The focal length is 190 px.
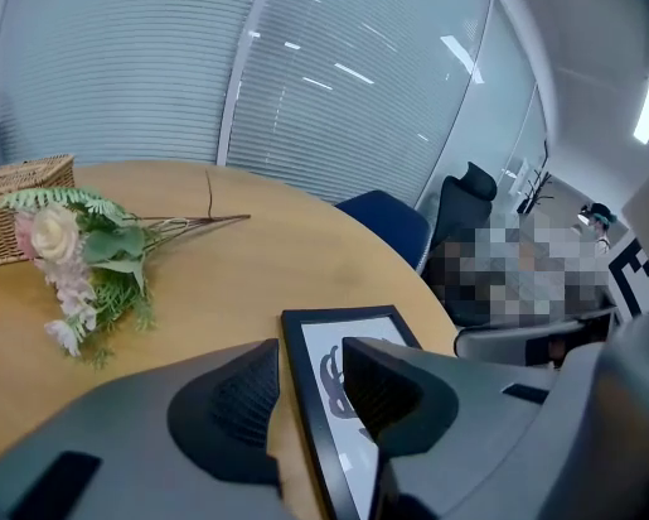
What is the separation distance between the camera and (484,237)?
44.75 inches

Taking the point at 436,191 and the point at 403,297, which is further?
the point at 436,191

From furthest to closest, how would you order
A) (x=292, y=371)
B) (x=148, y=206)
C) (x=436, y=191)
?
(x=436, y=191)
(x=148, y=206)
(x=292, y=371)

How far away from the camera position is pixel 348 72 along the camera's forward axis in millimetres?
494

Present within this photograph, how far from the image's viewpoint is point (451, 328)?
0.267 m

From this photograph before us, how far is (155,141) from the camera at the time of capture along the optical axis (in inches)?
15.65

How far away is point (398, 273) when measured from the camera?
35.1 cm

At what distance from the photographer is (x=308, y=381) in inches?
5.40

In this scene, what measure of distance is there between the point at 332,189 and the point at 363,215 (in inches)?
9.18

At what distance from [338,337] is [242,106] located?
674mm

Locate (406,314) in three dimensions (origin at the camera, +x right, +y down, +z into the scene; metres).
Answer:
(0.116, 0.078, 0.259)

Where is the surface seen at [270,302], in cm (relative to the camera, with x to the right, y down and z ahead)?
(-5.7, 4.6, 19.6)

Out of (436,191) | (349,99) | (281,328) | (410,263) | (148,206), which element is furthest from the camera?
(436,191)

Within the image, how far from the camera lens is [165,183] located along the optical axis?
1.051ft

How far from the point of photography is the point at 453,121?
783 mm

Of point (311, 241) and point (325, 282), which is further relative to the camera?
point (311, 241)

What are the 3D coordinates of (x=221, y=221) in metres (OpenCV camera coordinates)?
(-0.169, -0.062, 0.281)

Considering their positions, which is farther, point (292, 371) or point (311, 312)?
point (311, 312)

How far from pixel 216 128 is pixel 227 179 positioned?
21.9cm

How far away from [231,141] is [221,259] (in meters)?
0.519

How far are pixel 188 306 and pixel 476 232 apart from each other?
1.528 meters

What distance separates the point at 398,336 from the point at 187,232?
0.309 metres

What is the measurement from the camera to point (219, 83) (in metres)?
0.383
